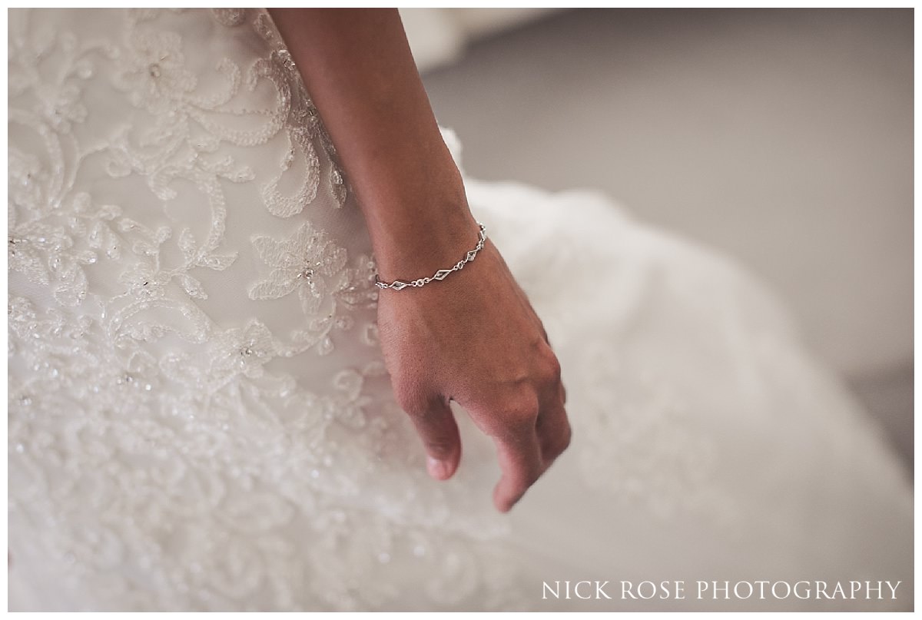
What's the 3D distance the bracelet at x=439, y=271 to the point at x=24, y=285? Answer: 203 mm
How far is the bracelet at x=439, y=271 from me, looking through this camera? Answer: 358 mm
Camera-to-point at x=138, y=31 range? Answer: 322 mm
